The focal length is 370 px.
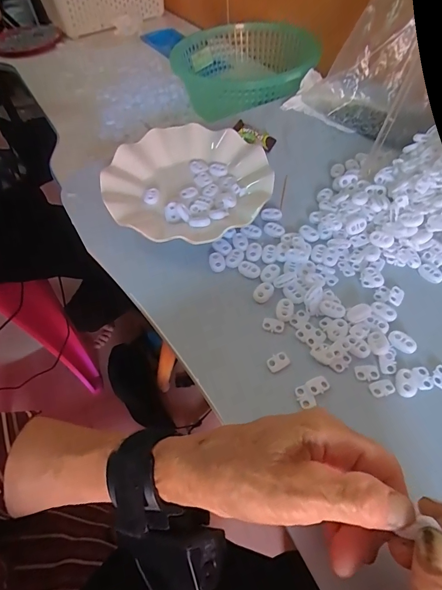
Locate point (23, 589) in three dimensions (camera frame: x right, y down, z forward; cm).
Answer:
(-14.5, 21.7, 27.0)

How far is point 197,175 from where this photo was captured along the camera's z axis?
41.8cm

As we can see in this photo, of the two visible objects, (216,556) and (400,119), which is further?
(400,119)

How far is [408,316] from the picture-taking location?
0.314 m

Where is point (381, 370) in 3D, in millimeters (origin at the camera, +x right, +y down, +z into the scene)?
(126, 59, 286)

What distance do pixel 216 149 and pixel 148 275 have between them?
0.632 ft

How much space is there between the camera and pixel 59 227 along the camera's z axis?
80.9cm

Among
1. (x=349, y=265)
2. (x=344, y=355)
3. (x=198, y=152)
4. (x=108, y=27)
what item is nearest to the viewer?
(x=344, y=355)

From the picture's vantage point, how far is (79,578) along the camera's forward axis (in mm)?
293

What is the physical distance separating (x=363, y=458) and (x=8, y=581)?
27.2 centimetres

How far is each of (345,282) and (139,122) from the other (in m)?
0.477

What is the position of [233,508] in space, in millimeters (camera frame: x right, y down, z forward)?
(6, 104, 178)

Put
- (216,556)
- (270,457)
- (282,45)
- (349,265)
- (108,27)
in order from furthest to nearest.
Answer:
(108,27) → (282,45) → (349,265) → (216,556) → (270,457)

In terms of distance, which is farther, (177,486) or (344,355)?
(344,355)

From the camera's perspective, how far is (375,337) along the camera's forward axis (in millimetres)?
296

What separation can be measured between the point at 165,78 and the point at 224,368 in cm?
57.5

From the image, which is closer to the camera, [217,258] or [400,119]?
[217,258]

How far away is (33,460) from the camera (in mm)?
238

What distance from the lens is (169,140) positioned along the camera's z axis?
0.438 meters

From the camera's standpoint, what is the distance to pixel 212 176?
1.360ft

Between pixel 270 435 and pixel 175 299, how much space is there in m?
0.199

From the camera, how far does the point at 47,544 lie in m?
0.297

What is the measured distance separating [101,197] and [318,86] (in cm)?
31.8
